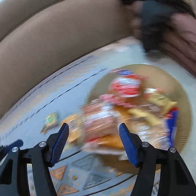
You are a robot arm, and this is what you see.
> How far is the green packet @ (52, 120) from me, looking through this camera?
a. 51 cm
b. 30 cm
b.
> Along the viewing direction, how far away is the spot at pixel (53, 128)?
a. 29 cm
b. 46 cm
a.
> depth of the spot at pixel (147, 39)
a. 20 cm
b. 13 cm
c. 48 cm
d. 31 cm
d.
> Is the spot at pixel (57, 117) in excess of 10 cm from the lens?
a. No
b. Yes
b.
